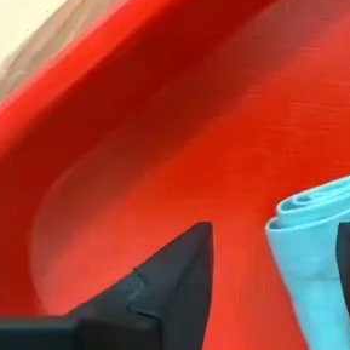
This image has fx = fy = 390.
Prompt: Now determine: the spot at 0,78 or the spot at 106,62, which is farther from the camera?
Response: The spot at 0,78 lies farther out.

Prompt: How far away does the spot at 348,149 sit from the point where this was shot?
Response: Somewhere near 12.9 cm.

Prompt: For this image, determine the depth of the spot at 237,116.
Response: 13.0 cm, roughly.

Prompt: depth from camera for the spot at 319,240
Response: That's 12.2 cm.

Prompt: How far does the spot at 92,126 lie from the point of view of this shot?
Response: 13.0 cm, roughly.

